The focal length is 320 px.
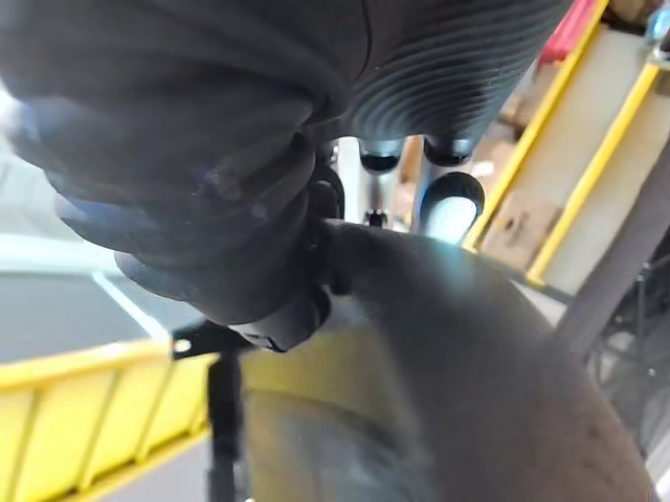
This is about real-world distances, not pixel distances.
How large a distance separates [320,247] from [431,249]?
0.030m

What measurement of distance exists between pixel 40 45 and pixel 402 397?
80 millimetres

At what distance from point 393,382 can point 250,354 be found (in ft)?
0.164

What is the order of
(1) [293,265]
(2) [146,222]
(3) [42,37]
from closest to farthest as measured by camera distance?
(3) [42,37], (2) [146,222], (1) [293,265]

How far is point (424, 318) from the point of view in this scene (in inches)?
3.02

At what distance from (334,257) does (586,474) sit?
0.068 m

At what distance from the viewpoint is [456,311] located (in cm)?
7.6

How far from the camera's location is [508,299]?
0.079m

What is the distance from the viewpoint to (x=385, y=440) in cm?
7.0

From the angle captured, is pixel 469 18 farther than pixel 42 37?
Yes

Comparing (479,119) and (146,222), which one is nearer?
(146,222)

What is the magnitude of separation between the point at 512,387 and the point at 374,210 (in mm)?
89

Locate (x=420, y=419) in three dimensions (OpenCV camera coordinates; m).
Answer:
(0.020, 0.033, 0.067)

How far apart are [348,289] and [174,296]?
4.3 cm

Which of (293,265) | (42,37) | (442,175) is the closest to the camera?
(42,37)

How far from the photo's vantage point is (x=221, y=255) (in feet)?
0.208

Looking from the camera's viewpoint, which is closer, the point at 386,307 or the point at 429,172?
the point at 386,307

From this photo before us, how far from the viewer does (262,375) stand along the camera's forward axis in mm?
98

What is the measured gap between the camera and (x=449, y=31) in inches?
2.10

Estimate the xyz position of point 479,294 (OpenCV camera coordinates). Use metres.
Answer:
(0.037, 0.007, 0.078)

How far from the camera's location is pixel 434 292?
7.9 cm

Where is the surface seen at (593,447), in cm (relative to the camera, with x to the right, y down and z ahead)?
(5.1, 3.6, 6.1)

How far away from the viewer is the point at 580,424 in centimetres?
6.3
